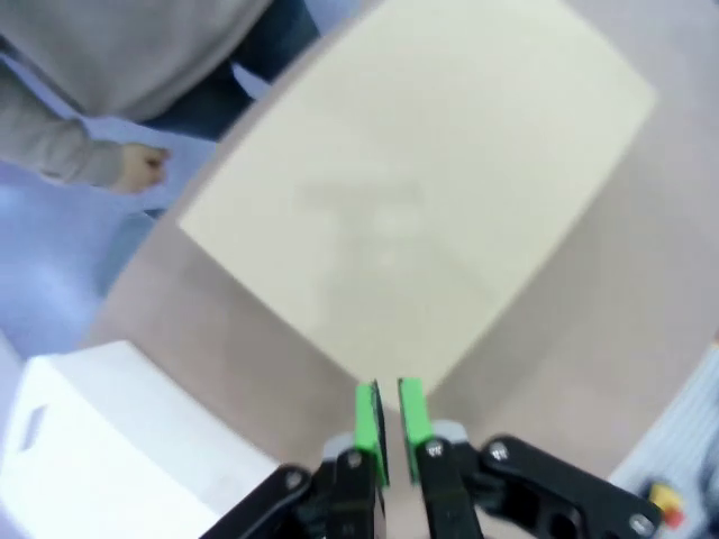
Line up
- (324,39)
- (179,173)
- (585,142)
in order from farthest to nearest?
1. (179,173)
2. (324,39)
3. (585,142)

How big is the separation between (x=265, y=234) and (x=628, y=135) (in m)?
0.28

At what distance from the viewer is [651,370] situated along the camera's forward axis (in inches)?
15.11

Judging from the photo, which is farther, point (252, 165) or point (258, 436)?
point (258, 436)

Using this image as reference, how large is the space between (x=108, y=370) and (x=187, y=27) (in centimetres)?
36.3

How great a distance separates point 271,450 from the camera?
0.40m

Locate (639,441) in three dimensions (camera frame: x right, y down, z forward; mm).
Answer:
(329, 183, 391)

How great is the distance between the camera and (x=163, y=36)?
1.092 ft

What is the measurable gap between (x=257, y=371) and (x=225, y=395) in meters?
0.05

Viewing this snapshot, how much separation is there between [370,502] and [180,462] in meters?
0.28

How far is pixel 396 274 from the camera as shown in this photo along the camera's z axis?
0.27 meters

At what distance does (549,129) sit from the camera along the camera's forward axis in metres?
0.25

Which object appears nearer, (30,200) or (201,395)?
(201,395)

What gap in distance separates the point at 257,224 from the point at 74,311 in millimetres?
1515

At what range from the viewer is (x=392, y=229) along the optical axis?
0.27 m

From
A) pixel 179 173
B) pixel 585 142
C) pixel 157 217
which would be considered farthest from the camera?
pixel 179 173

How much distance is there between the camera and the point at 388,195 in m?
0.26

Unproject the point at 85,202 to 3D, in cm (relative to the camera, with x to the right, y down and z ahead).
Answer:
(-107.0, -33.4, 125.9)

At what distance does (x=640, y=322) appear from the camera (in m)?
0.38

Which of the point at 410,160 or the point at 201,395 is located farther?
the point at 201,395

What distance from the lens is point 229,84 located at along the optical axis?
0.60 m

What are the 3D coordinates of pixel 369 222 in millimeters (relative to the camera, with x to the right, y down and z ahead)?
(1, -45, 265)

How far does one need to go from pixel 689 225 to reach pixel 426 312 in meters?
0.36
